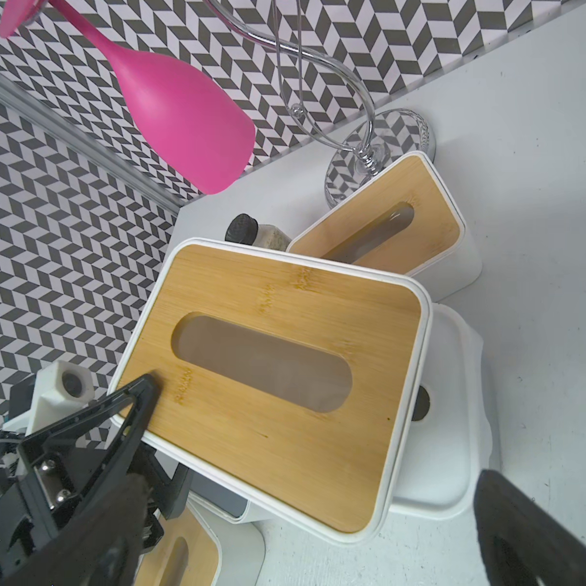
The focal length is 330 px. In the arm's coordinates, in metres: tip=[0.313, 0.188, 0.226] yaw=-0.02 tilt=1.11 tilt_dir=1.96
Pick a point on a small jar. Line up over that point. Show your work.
Small jar: pixel (249, 233)
Where the gripper would land: (436, 497)
Offset right in the picture ≈ -0.146 m
Offset up in the picture ≈ 0.237 m
Picture right, in the arm's axes = (cos(yaw), sin(yaw)) = (cos(-0.02), sin(-0.02)) = (1.000, -0.020)
Picture up, in the arm's axes = (-sin(yaw), cos(yaw)) = (0.020, 1.000)
Move = offset right × picture right + offset up × picture up = -0.146 × (1.000, -0.020) + 0.237 × (0.020, 1.000) = (-0.141, 0.240) m
Goal = tip + move = (0.313, 0.188) + (-0.141, 0.240) = (0.172, 0.428) m
Length of the move = √((-0.141)² + 0.240²) = 0.278 m
Lined up before the move (within 0.02 m)? 0.278 ≥ 0.02, so no
